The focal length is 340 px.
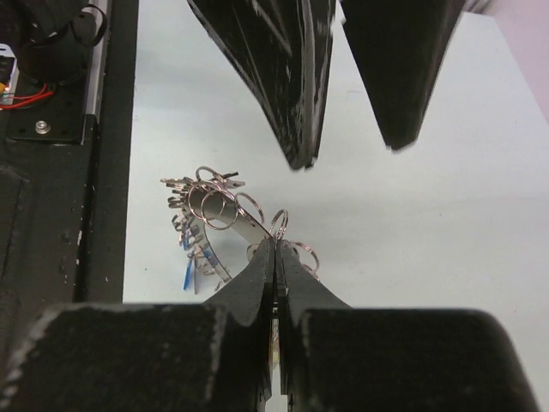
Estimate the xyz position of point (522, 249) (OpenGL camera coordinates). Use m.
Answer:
(0.352, -0.060, -0.478)

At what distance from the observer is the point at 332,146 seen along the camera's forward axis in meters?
0.463

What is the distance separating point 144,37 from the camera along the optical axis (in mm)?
455

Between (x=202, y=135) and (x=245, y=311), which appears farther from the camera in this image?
(x=202, y=135)

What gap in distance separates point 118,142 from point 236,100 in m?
0.158

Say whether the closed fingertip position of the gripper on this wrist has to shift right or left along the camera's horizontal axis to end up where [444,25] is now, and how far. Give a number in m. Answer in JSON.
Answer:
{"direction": "right", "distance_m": 0.063}

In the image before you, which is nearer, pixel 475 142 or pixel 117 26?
pixel 117 26

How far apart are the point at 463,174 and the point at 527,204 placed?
4.57 inches

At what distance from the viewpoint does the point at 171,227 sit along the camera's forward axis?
0.360 metres

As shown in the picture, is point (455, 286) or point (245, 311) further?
point (455, 286)

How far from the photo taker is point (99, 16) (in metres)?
0.440

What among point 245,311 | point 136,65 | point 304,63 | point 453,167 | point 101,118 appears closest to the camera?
point 245,311

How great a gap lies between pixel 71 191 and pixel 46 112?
101 mm

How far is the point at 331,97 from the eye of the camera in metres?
0.498

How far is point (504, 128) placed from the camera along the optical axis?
57.3 cm

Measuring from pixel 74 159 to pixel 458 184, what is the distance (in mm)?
507

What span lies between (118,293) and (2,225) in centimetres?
12.6

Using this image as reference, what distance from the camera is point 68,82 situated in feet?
1.265

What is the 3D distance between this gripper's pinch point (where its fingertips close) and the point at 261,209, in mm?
248

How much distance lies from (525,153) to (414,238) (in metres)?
0.300

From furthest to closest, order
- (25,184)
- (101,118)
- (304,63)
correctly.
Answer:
(101,118) > (25,184) > (304,63)

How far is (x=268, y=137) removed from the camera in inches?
17.33

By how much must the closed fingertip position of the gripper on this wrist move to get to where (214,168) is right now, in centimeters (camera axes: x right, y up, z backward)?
(-7.6, 6.3, -25.2)

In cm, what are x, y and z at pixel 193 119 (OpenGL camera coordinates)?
(-10.7, 11.1, -42.1)

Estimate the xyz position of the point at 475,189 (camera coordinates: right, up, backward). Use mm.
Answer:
(297, 28, -501)

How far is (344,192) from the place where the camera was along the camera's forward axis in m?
0.437

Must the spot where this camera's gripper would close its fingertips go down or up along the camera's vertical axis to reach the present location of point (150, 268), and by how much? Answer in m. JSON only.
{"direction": "down", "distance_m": 0.044}
